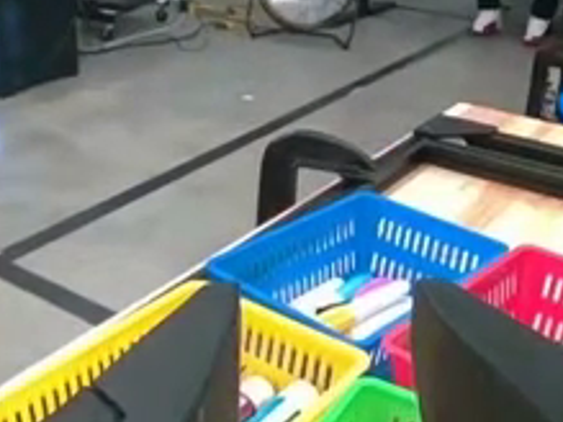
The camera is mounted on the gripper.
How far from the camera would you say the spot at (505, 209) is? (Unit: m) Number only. 0.69
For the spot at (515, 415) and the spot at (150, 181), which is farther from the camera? spot at (150, 181)
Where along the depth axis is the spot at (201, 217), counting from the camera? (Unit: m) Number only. 2.63
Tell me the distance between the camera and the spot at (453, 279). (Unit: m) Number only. 0.53
